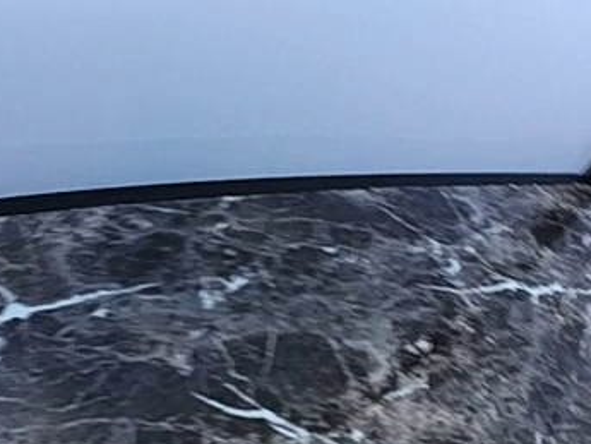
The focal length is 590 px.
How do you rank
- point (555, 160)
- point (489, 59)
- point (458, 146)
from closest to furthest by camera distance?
point (489, 59), point (458, 146), point (555, 160)

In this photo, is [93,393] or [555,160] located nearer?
[93,393]

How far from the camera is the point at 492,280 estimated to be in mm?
547

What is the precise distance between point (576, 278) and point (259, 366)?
40.4cm

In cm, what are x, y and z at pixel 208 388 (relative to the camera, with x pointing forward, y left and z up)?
(36.8, 5.7, -10.7)

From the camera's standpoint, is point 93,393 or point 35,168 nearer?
point 93,393

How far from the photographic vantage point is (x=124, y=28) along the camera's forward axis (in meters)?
0.372

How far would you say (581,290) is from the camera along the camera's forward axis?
59.7 centimetres

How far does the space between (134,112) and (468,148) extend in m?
0.389

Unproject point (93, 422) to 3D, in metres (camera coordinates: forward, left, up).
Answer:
(0.324, 0.122, -0.119)

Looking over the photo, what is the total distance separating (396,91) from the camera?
1.751 ft

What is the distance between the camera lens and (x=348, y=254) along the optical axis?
498 mm

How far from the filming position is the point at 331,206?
1.742ft

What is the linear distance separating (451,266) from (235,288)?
0.713 feet

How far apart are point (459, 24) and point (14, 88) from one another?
0.369 metres

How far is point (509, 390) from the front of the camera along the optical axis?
459 mm

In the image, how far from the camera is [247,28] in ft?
1.360

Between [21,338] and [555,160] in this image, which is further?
[555,160]

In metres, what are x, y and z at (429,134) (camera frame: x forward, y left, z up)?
(0.603, -0.140, 0.093)

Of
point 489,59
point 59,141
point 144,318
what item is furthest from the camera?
point 489,59

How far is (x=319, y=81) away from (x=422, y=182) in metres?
0.190

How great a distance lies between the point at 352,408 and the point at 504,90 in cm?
38.4

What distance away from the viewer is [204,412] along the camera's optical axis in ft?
1.165
